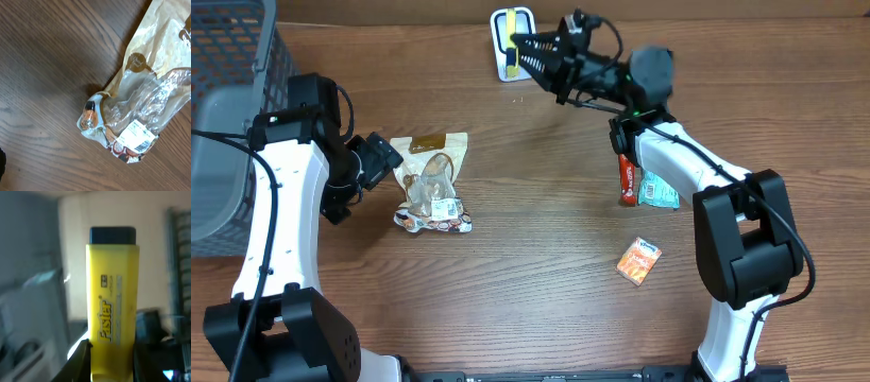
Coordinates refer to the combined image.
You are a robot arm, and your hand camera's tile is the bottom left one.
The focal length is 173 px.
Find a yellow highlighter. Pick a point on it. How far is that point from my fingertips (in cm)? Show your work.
Where the fingertips would meet: at (114, 348), depth ≈ 9.5 cm
Yellow highlighter: at (111, 297), depth ≈ 8.0 cm
Forward = object depth - fingertip depth = 8.0 - 9.5 = -1.5 cm
Right of the fingertips ≈ -0.1 cm
Down from the fingertips ≈ -2.9 cm
Distance = √(forward² + right² + down²) = √((-1.5)² + (-0.1)² + (-2.9)²) = 3.3 cm
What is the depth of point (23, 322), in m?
1.002
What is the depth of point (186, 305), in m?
0.449
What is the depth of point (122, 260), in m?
0.077
